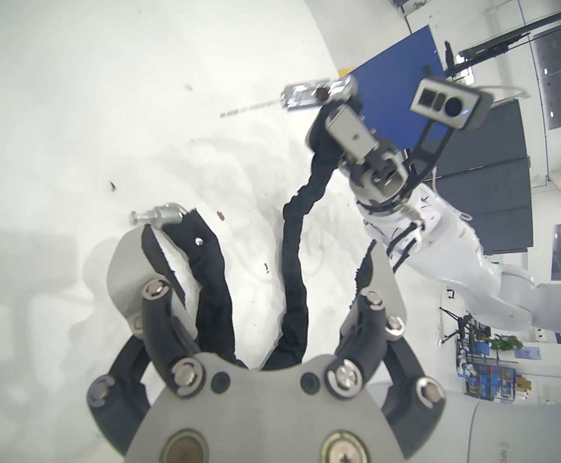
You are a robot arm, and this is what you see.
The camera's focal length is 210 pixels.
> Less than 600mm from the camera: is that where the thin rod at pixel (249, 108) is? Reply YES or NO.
YES
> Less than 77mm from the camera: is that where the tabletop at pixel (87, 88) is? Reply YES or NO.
NO
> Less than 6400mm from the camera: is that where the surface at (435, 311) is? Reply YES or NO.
YES
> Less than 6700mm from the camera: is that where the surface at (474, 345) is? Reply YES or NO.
YES
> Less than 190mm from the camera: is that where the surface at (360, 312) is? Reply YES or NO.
YES
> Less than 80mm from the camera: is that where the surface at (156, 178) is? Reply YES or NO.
NO
